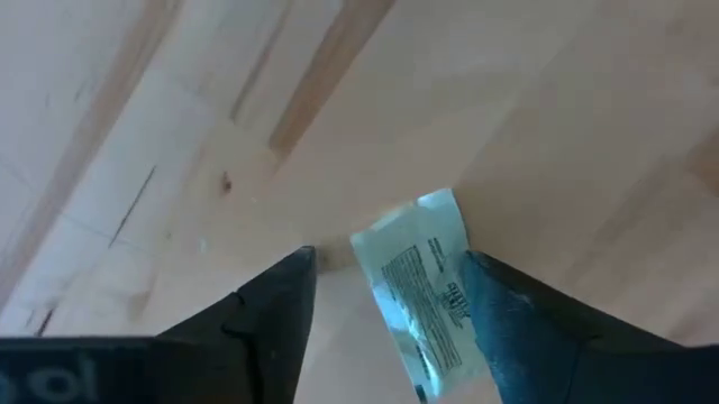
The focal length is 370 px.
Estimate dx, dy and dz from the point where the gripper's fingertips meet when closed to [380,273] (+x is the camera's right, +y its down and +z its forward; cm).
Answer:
(-0.4, 0.3, 0.6)

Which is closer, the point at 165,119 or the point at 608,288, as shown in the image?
the point at 165,119

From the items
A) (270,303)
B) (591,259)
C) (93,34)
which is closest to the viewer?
(270,303)

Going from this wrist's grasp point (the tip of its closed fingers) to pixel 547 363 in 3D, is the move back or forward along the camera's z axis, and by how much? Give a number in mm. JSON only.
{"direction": "back", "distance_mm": 42}

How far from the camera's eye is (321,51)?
0.331ft

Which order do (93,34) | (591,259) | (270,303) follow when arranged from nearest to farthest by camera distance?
(270,303) → (93,34) → (591,259)

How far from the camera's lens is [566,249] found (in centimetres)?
11.9

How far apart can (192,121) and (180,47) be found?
0.78 inches

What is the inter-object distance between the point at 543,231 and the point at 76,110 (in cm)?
14.3

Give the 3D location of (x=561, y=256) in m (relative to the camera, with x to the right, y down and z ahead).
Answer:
(0.065, 0.017, 0.119)

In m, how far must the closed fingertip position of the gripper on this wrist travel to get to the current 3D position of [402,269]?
0.006

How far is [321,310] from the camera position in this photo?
0.387ft

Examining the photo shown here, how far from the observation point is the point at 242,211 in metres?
0.11

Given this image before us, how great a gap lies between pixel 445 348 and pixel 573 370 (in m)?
0.06

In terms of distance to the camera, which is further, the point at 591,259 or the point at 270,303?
the point at 591,259

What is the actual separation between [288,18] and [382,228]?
6.5cm

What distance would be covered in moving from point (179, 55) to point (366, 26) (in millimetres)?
52

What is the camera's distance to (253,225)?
0.11 m

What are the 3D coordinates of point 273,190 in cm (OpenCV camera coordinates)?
(-2.6, -0.4, 10.9)

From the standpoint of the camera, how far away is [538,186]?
4.47 inches

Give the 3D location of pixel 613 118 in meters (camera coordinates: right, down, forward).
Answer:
(0.077, -0.027, 0.110)

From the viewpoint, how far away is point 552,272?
0.12 meters

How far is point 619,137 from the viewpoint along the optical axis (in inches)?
4.40

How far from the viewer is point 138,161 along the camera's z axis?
104mm

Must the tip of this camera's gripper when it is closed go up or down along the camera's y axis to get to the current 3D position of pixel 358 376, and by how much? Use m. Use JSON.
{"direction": "down", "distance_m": 0.040}

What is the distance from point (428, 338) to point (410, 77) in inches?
3.24
